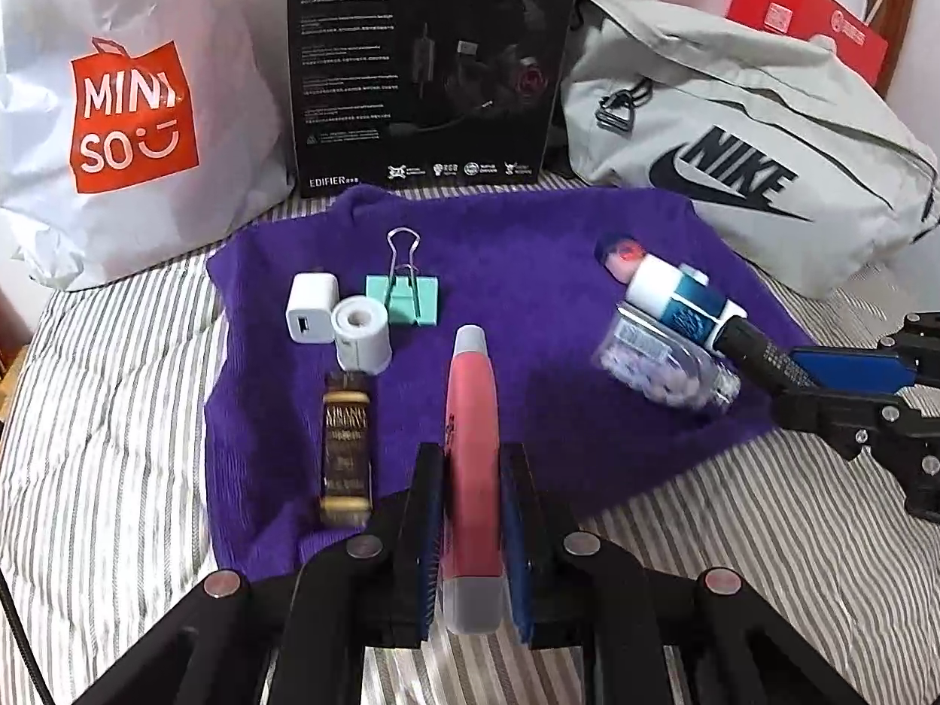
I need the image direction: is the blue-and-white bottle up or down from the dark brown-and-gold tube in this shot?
up
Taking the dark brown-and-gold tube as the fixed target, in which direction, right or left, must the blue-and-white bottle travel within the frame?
left
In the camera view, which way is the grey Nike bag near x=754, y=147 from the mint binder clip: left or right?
right
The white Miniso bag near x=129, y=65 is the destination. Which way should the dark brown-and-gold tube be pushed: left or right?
left
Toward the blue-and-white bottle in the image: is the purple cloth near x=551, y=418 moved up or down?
up
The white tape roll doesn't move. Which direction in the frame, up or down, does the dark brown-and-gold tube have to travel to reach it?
up
